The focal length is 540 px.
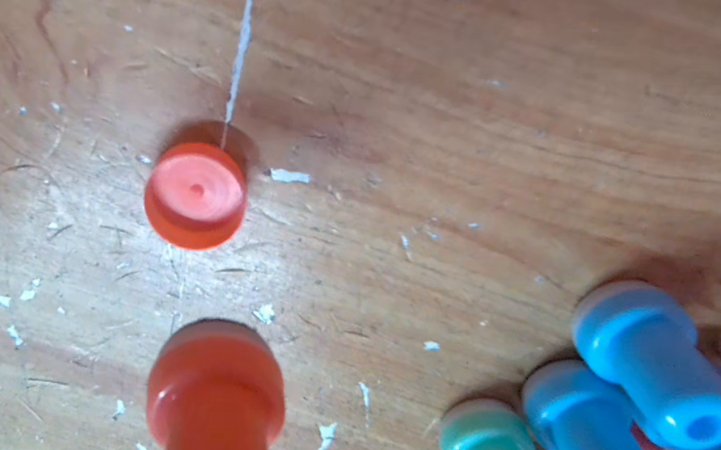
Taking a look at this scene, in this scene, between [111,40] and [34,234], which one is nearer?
[111,40]

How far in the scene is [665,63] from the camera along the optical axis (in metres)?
0.141

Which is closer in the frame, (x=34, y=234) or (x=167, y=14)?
(x=167, y=14)

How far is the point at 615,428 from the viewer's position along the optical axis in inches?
6.64

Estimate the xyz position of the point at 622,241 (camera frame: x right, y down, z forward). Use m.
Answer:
(0.064, 0.003, 0.164)

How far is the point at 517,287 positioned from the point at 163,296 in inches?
3.92

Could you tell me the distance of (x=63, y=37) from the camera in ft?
0.367

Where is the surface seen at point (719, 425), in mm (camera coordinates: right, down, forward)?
(76, 40, 149)

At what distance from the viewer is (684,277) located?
0.173 meters

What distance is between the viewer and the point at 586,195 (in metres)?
0.155

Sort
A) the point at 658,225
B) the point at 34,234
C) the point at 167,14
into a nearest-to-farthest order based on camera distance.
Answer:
the point at 167,14 → the point at 34,234 → the point at 658,225

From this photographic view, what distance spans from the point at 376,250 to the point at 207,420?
0.075 m

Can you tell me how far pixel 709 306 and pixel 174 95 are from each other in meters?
0.154

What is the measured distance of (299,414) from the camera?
0.184 meters

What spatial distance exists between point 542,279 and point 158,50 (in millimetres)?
117

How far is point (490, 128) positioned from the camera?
5.58 inches

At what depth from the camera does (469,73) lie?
5.27 inches

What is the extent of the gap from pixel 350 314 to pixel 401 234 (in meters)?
0.028

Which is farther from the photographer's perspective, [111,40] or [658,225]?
[658,225]

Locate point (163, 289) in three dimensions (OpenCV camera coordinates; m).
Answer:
(-0.058, 0.018, 0.152)

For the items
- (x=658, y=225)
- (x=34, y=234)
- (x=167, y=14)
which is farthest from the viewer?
(x=658, y=225)

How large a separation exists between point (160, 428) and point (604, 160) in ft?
0.389

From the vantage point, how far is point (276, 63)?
125 millimetres
